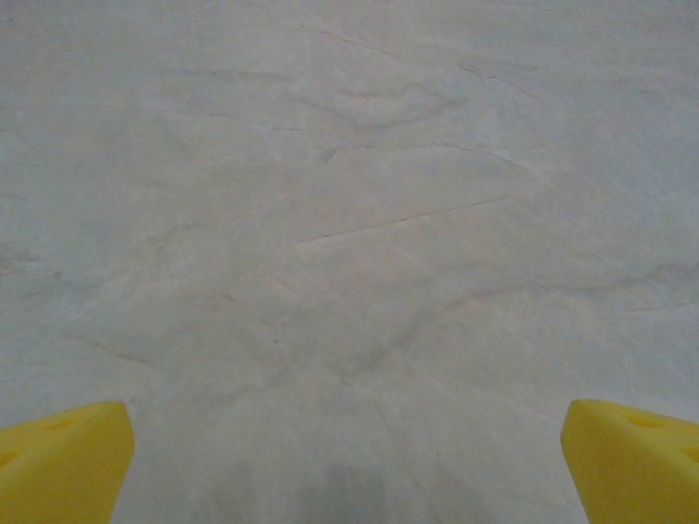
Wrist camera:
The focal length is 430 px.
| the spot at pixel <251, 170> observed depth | 21.3 cm. |
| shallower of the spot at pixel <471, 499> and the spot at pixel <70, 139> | The spot at pixel <471, 499>. |
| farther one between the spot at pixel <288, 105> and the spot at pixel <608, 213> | The spot at pixel <288, 105>. |
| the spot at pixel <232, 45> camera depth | 26.1 cm. |
